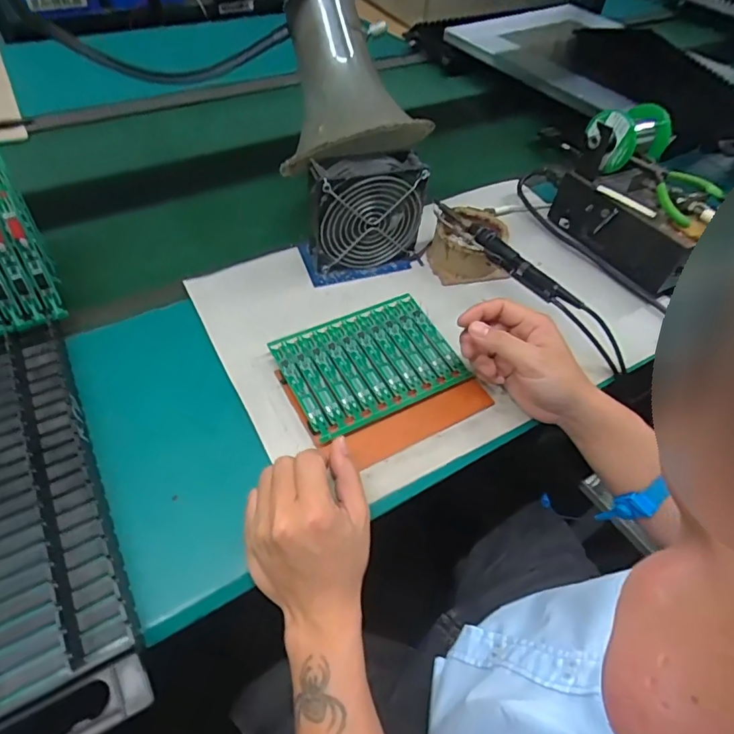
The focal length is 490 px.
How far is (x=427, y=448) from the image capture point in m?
0.439

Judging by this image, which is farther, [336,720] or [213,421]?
[213,421]

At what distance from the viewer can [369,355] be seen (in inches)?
19.19

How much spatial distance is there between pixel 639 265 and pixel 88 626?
0.635 metres

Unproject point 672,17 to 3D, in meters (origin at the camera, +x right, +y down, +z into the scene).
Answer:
(0.825, -0.943, 1.332)

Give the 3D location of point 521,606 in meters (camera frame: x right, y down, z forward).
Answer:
(0.140, 0.217, 0.448)

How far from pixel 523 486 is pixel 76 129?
85.6 cm

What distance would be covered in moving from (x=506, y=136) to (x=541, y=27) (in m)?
0.473

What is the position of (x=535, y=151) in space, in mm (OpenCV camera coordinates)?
(265, -338, 776)

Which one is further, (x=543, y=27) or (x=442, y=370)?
(x=543, y=27)

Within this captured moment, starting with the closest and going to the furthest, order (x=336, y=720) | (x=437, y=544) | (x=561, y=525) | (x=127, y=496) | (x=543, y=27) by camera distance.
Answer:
(x=336, y=720) < (x=127, y=496) < (x=561, y=525) < (x=437, y=544) < (x=543, y=27)

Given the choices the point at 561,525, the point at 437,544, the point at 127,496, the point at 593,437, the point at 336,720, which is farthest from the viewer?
the point at 437,544

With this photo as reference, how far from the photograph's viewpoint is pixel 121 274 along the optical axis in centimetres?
56.7

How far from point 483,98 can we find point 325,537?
853 millimetres

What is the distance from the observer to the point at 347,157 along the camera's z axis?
0.494 metres

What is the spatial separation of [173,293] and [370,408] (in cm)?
25.0

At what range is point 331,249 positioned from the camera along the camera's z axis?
0.538 m

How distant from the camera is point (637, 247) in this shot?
56.8 cm

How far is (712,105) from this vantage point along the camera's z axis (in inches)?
31.26

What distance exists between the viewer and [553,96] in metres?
0.821

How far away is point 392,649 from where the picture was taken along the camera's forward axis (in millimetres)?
567

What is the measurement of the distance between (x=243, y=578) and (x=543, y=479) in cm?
52.1
